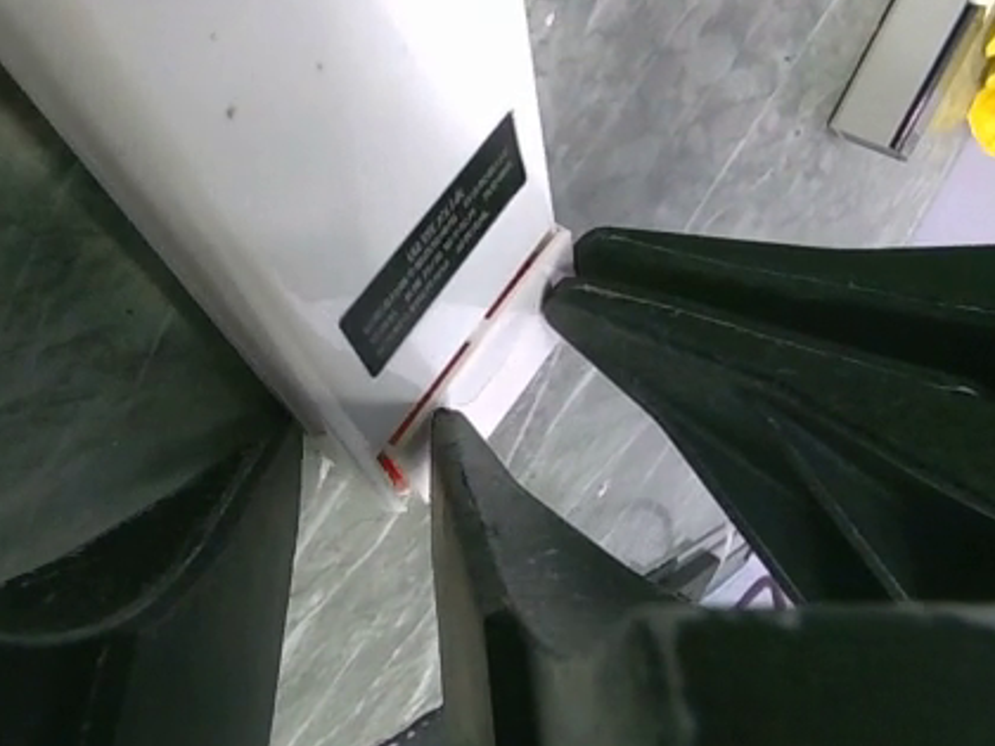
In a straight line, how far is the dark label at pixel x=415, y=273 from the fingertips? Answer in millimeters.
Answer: 36
